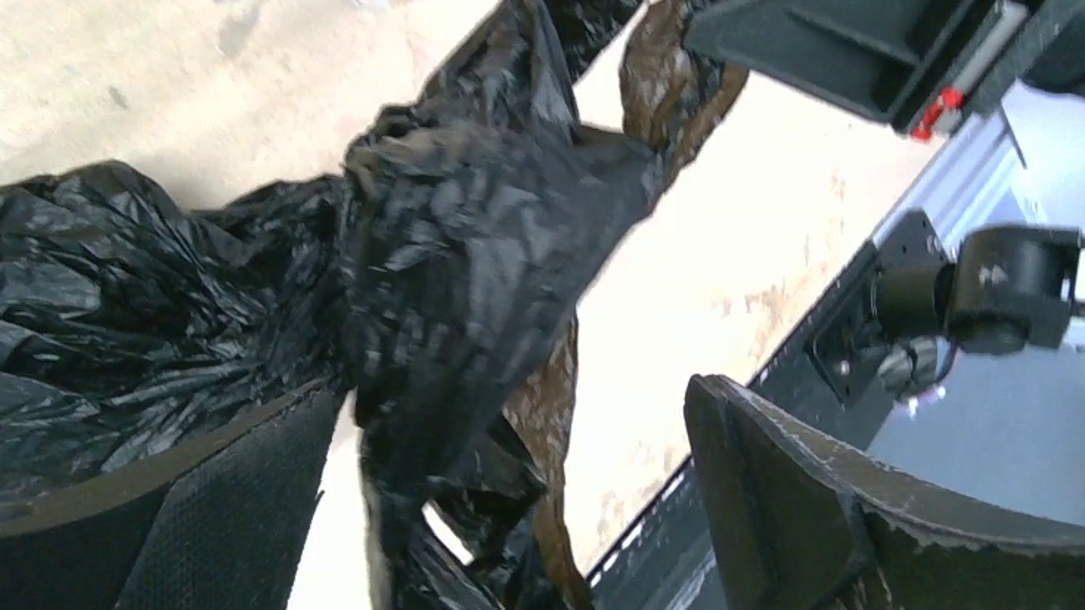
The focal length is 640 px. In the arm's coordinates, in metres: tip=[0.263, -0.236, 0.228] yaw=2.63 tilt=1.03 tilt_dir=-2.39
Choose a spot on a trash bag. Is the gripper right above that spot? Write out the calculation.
Trash bag: pixel (120, 321)
Where the gripper would land: (519, 385)
Error right in the image ≈ -0.098 m
Error up in the image ≈ 0.019 m
Image right, in the arm's axes = (cos(yaw), sin(yaw)) = (cos(2.63), sin(2.63)) = (-0.872, 0.490)
Image up, in the arm's axes = (-sin(yaw), cos(yaw)) = (-0.490, -0.872)
Move = error right × image right + error up × image up = -0.098 × (-0.872, 0.490) + 0.019 × (-0.490, -0.872) = (0.076, -0.065) m
New position = tip + move = (0.263, -0.236) + (0.076, -0.065) = (0.339, -0.301) m
Distance to move = √(0.076² + (-0.065)²) = 0.100 m
Lined up (within 0.02 m)? 0.100 ≥ 0.02, so no
